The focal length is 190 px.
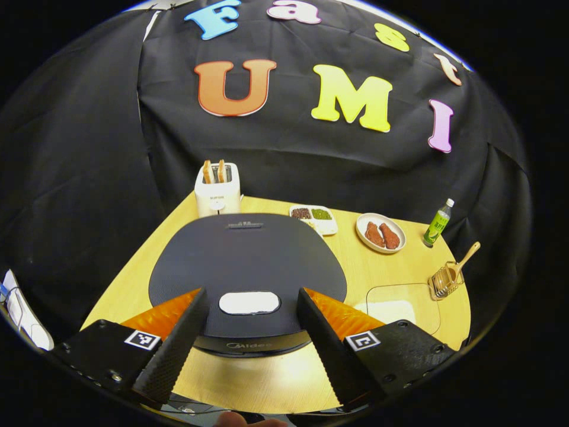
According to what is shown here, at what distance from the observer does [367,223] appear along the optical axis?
621mm

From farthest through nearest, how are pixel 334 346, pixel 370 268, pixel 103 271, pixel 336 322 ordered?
pixel 103 271 > pixel 370 268 > pixel 336 322 > pixel 334 346

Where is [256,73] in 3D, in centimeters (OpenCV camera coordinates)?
(-8.0, -59.4, 51.4)

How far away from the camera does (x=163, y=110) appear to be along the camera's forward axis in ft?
1.775

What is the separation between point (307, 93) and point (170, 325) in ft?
2.544

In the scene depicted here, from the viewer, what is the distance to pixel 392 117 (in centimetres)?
58.9

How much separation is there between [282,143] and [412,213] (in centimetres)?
73.1

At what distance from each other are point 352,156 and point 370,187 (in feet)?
0.578

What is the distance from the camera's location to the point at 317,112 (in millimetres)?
609

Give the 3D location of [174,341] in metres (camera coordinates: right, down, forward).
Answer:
(-0.054, 0.076, 0.064)

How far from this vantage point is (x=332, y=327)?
0.298ft

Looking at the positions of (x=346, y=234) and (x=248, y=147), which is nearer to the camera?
(x=346, y=234)

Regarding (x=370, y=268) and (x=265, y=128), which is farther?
(x=265, y=128)

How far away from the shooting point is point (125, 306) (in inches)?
10.08

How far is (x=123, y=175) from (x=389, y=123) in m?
1.112

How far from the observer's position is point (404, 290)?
378 mm

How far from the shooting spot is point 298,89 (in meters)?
0.558

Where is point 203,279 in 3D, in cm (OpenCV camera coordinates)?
(-7.8, 7.3, 16.1)

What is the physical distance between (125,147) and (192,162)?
31.0 cm

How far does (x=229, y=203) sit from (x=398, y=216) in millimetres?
811

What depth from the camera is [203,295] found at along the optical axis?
12.9cm

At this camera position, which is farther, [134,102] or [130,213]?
[130,213]

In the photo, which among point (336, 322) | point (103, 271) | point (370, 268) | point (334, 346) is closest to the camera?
point (334, 346)
